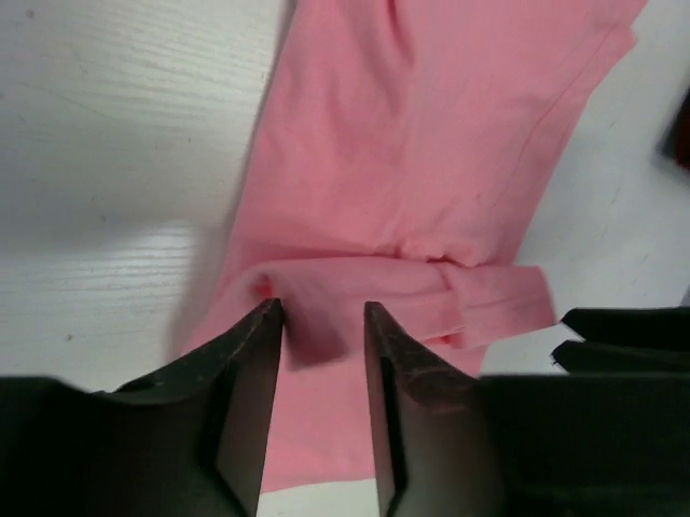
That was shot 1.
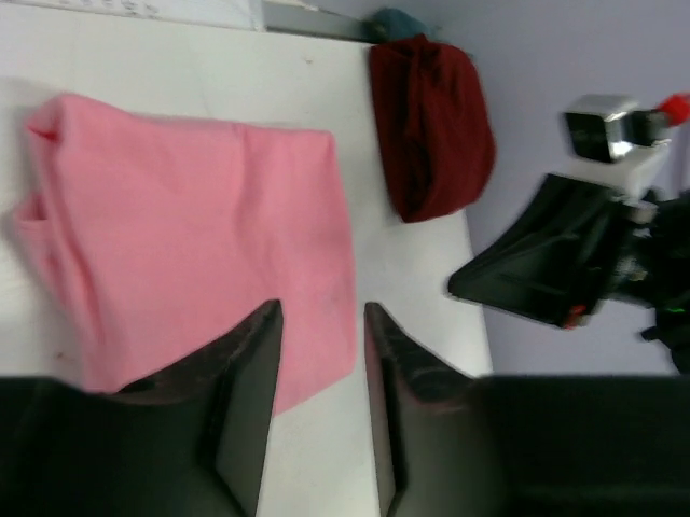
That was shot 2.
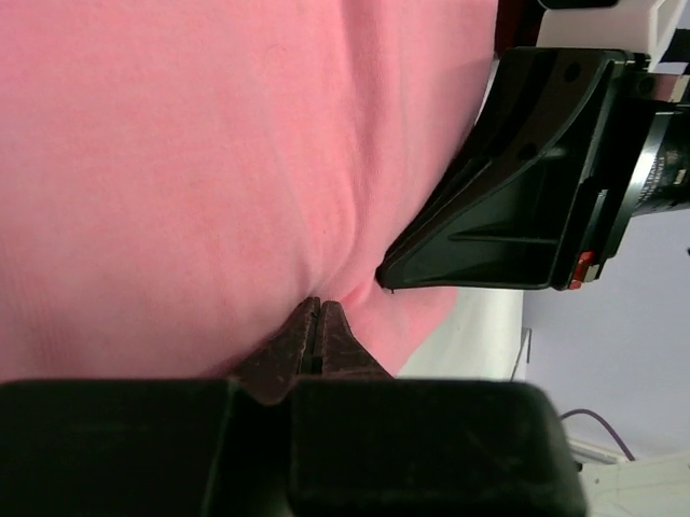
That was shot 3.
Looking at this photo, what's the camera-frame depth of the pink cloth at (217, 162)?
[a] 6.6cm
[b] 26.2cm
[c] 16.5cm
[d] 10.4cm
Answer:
[d] 10.4cm
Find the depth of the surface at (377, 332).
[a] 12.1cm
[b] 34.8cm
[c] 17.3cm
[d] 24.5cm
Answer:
[c] 17.3cm
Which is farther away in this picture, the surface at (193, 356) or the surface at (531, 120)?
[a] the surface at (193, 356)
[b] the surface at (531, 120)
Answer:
[b] the surface at (531, 120)
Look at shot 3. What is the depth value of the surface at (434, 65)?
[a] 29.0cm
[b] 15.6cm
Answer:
[b] 15.6cm
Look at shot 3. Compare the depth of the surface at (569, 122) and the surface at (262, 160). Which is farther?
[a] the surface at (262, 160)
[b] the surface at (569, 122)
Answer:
[b] the surface at (569, 122)
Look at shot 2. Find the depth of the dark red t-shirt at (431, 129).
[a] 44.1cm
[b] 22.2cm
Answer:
[a] 44.1cm
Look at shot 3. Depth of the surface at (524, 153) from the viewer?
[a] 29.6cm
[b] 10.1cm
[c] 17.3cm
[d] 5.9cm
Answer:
[c] 17.3cm
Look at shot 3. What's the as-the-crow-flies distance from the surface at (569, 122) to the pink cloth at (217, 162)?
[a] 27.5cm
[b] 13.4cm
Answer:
[b] 13.4cm
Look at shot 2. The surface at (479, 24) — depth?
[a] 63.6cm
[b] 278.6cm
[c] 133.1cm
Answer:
[a] 63.6cm
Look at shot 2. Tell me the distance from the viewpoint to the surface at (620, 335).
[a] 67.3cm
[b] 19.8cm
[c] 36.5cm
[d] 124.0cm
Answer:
[a] 67.3cm
